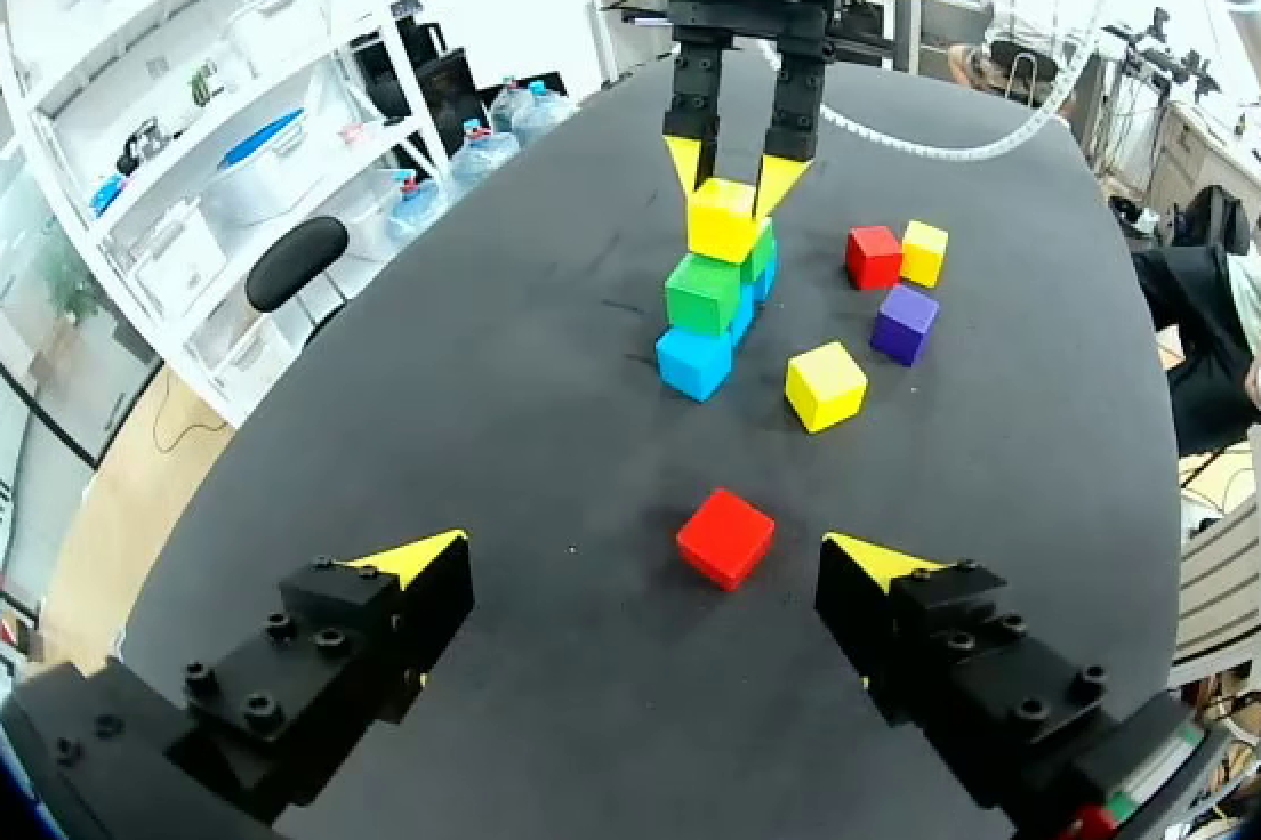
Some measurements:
If the green cube near <702, 286> were moved halfway toward the purple cube near <905, 318>, would it then be left of the purple cube near <905, 318> in the camera's view?
Answer:
Yes.
Suppose the green cube near <702, 286> and the purple cube near <905, 318> swapped spots. In the image, which side of the green cube near <702, 286> would the purple cube near <905, 318> then be on: right or left?
Answer:
Left.
Which way should the yellow cube near <825, 377> slide to reach the farther side edge of the photo, right or left?
Answer:
Left.
